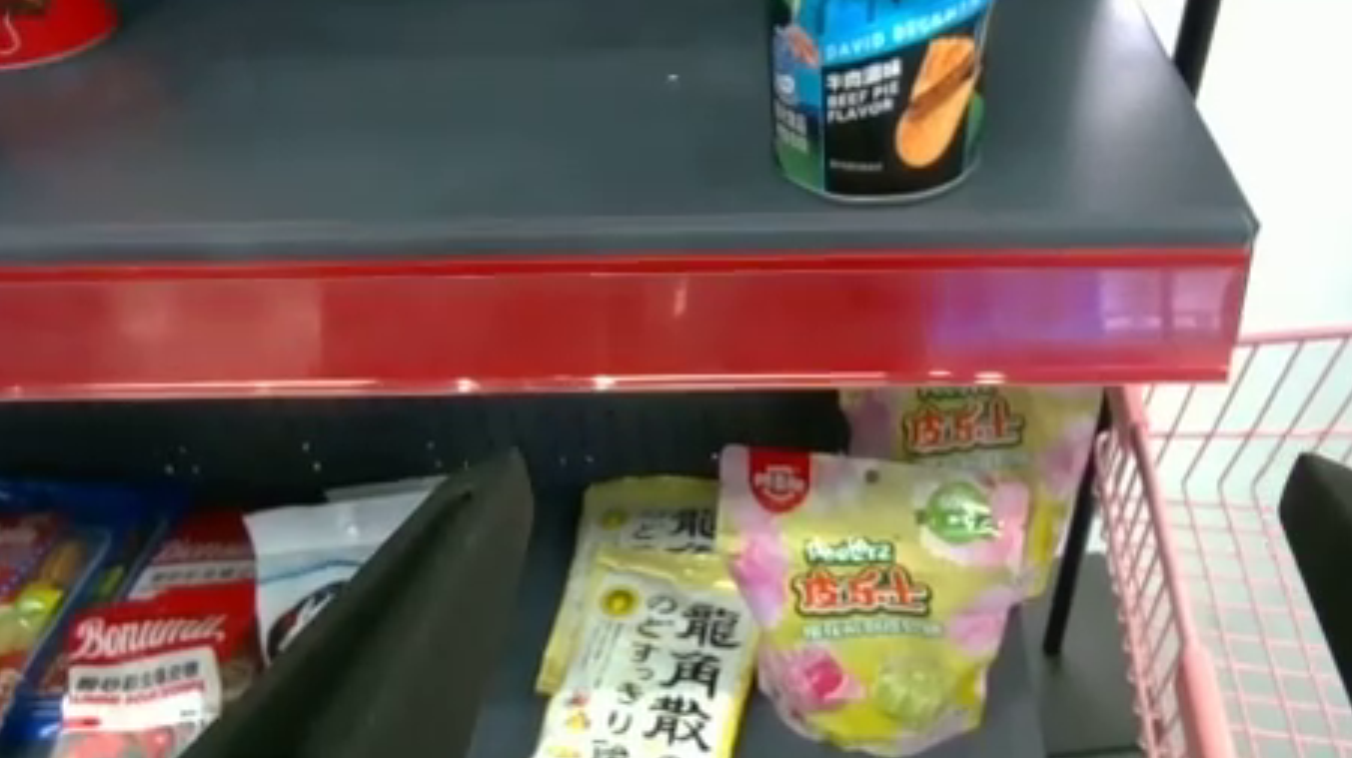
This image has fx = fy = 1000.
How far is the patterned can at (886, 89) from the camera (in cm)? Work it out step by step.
Actual size ~ 6.0 cm
Edges: (771, 89), (978, 89)
Apparent size = 978 - 771 = 207 px
Depth = focal length * actual size / apparent size = 1000 * 6.0 / 207 = 29.0 cm
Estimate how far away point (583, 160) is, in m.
0.329
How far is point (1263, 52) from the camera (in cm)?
242.4
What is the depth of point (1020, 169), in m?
0.315
